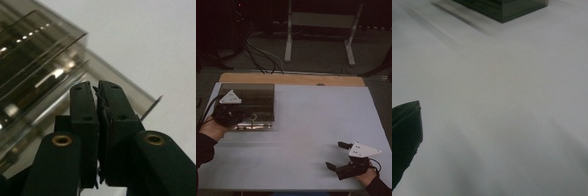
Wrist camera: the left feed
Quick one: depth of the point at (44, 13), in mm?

206 millimetres.

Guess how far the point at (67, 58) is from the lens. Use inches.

7.9 inches.

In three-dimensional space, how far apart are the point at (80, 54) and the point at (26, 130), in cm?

8.7 centimetres.

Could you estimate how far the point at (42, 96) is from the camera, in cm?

20.9 centimetres.

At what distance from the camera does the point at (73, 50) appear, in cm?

20.0 centimetres.

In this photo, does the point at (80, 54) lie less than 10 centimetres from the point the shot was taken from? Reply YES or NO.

NO.

